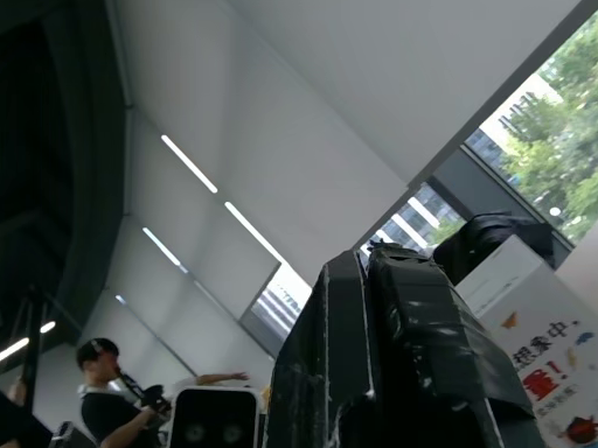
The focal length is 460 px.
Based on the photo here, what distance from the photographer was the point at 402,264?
0.079 meters

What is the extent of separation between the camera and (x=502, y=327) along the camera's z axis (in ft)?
1.052

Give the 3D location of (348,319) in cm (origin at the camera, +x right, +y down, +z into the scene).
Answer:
(0.7, 1.4, 6.7)

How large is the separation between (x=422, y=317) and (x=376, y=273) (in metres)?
0.017

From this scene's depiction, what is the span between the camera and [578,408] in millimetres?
303

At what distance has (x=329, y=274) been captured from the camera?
0.079 m

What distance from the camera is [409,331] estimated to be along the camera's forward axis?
6.2cm

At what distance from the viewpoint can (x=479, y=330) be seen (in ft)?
0.209

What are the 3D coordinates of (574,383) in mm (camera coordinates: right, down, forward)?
(190, 110, 303)

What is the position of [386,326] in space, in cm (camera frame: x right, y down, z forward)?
(1.3, 1.5, 6.7)

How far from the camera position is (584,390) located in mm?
301

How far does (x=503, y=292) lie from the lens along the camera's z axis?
1.083 ft

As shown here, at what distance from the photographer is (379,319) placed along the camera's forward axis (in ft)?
0.234

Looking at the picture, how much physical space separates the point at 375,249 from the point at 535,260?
0.285 m

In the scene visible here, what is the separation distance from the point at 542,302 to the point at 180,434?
0.810 feet
